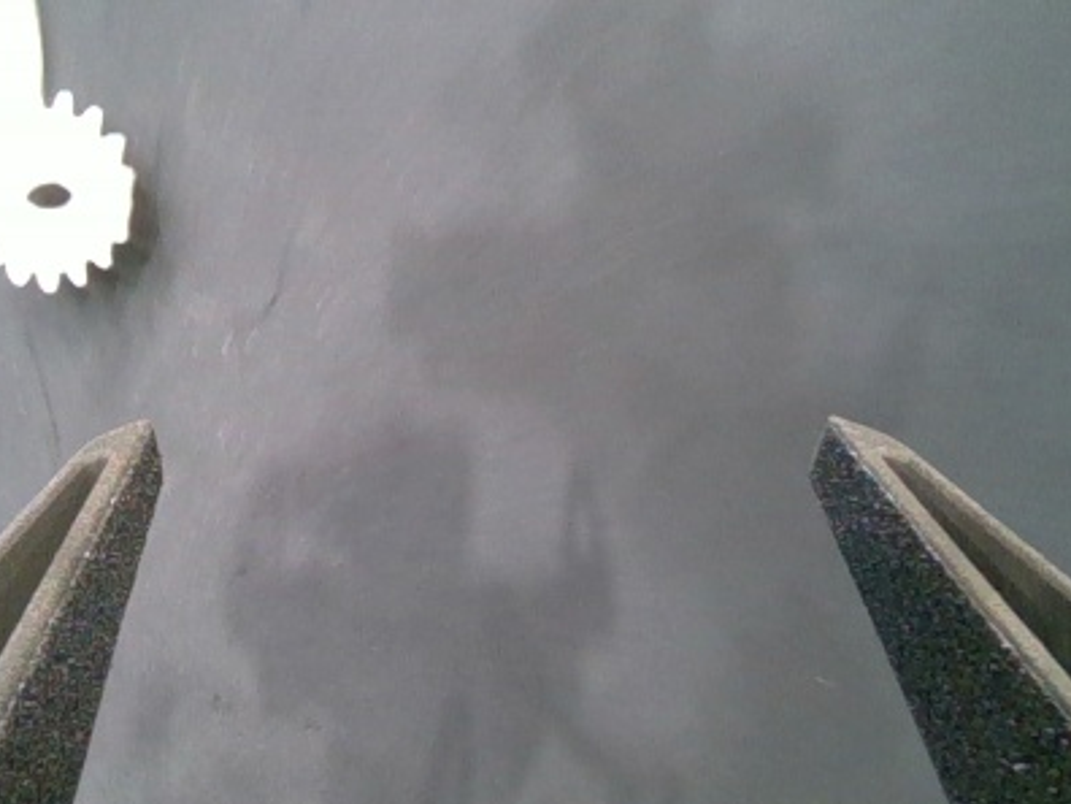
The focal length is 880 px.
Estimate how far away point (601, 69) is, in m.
0.291
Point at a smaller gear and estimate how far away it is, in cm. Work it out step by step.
Position in the image: (55, 228)
Edge pixels: (40, 283), (89, 108)
Size in the image = √((89 - 40)² + (283 - 108)²) = 182 px
True size ≈ 5.6 cm
Distance from the camera = focal length × true size / size in the image = 880 × 5.6 / 182 = 27.1 cm
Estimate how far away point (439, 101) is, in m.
0.291
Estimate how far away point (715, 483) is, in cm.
30.1
